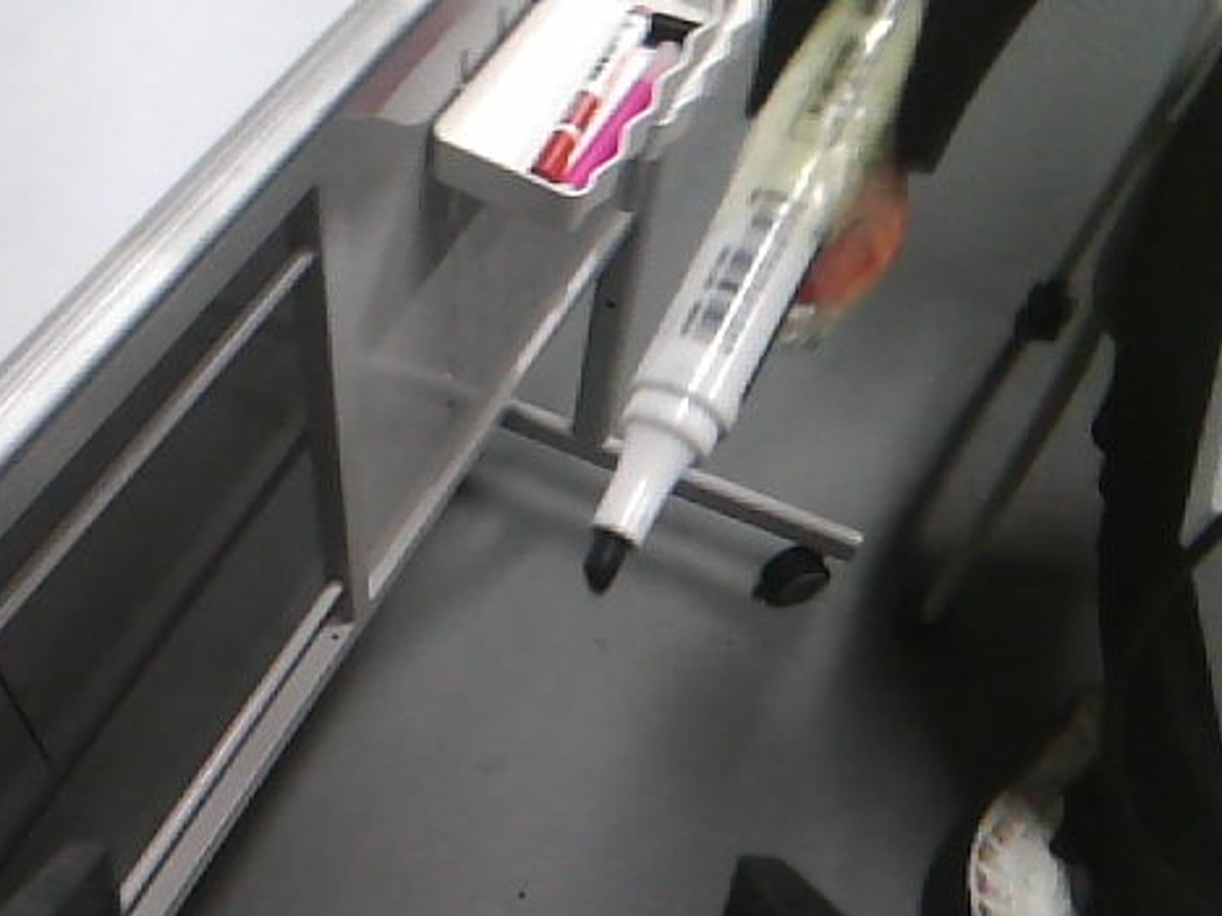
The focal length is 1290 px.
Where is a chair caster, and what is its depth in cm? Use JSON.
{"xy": [796, 574], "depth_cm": 126.7}
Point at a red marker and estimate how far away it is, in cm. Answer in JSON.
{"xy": [569, 132], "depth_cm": 64.8}
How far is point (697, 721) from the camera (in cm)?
121.4
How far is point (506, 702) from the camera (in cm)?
122.5
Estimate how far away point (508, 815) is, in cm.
116.3
